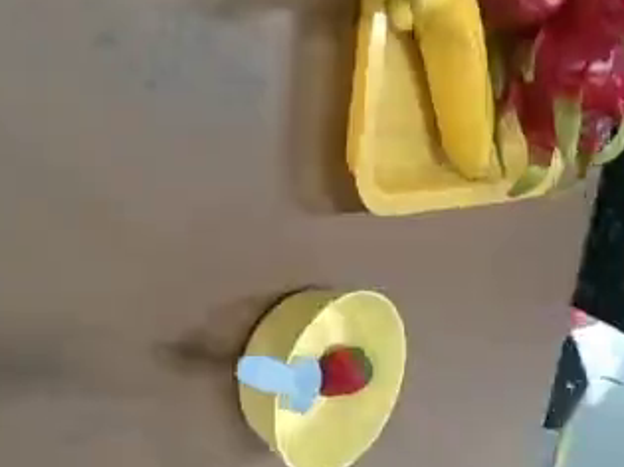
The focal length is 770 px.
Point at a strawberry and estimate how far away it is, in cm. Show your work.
Location: (343, 371)
Endpoints: (321, 372), (371, 372)
Size in the image = 371 − 321 = 50 px
Real size ≈ 3.2 cm
Distance = focal length × real size ÷ size in the image = 770 × 3.2 ÷ 50 = 49.3 cm
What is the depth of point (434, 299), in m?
0.601
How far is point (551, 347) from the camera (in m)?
0.793
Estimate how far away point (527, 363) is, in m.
0.757
